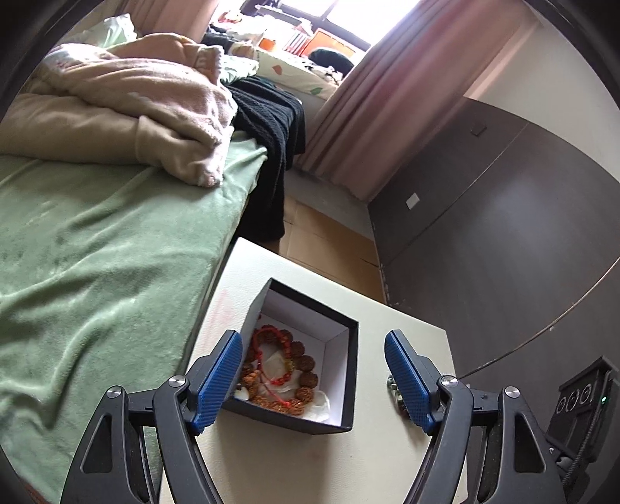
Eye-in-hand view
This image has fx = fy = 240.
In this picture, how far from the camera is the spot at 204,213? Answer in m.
Somewhere near 0.295 m.
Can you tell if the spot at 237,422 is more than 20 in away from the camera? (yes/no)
no
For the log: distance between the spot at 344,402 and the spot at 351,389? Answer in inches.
~0.5 in
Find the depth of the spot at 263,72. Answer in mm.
1070 mm.
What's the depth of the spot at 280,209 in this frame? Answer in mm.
802 mm.
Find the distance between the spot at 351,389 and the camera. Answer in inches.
Estimated at 7.4 in.
